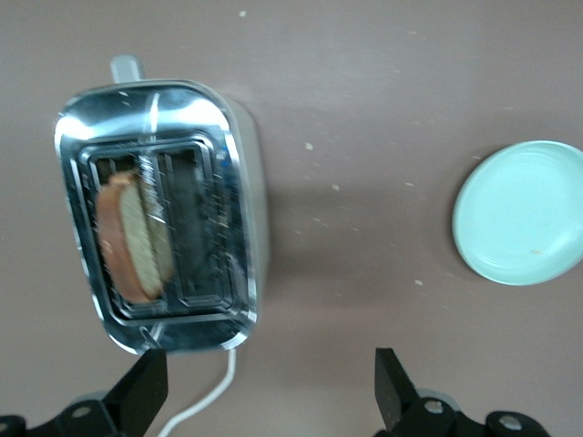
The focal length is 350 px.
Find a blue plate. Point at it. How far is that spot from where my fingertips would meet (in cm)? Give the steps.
Where the fingertips would meet: at (272, 355), depth ≈ 16.4 cm
Blue plate: at (519, 205), depth ≈ 48.2 cm
Ahead = object depth − fingertip depth = 48.2 − 16.4 = 31.8 cm
Right of the fingertips ≈ 32.0 cm
Down from the fingertips ≈ -8.6 cm
Straight-line distance = √(ahead² + right² + down²) = √(31.8² + 32.0² + (-8.6)²) = 45.9 cm
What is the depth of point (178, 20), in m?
0.428
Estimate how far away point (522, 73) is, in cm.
44.7
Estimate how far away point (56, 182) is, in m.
0.475
